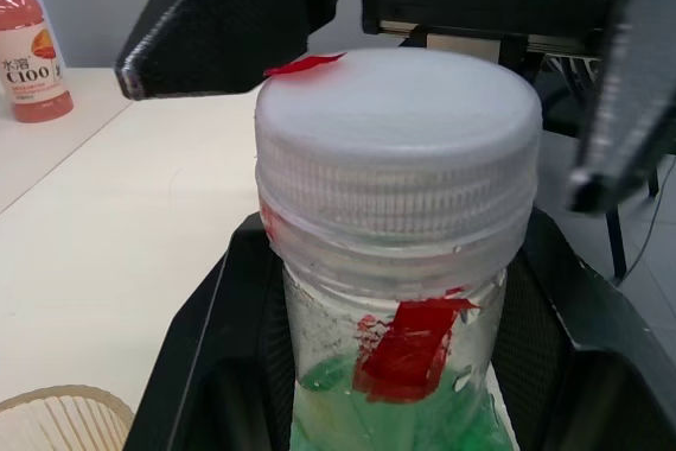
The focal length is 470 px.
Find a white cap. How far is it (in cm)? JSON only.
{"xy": [421, 113], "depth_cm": 5.7}
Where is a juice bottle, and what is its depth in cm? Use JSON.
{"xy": [7, 12], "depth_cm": 47.6}
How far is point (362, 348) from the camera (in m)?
0.061
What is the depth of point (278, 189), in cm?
5.8
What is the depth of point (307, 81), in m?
0.066
